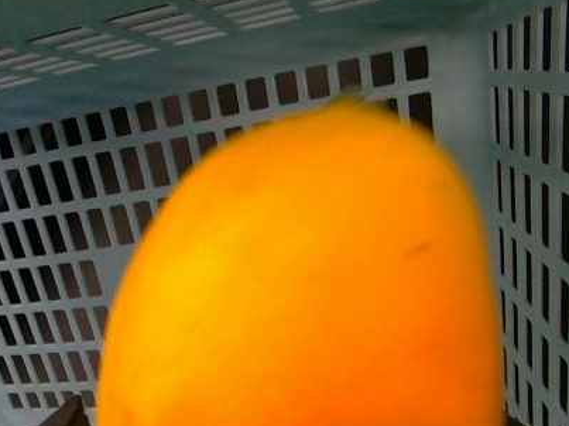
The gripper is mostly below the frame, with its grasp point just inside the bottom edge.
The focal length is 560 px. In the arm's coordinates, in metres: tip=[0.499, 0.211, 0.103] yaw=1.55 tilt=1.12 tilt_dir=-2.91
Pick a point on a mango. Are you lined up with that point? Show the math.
Mango: at (302, 363)
Going straight down, the gripper lands at: (261, 409)
Offset right in the picture ≈ 0.017 m
Offset up in the picture ≈ -0.005 m, after correcting for the viewing angle (in raw pixels, the point is above the landing spot)
Picture right, in the arm's axes = (cos(yaw), sin(yaw)) = (cos(1.55), sin(1.55)) = (0.021, 1.000)
Picture up, in the arm's axes = (-sin(yaw), cos(yaw)) = (-1.000, 0.021)
Move = offset right × picture right + offset up × picture up = 0.017 × (0.021, 1.000) + (-0.005) × (-1.000, 0.021) = (0.005, 0.017) m
Goal = tip + move = (0.499, 0.211) + (0.005, 0.017) = (0.504, 0.228) m
Distance to move = √(0.005² + 0.017²) = 0.018 m
Lined up (within 0.02 m)? 0.018 < 0.02, so yes
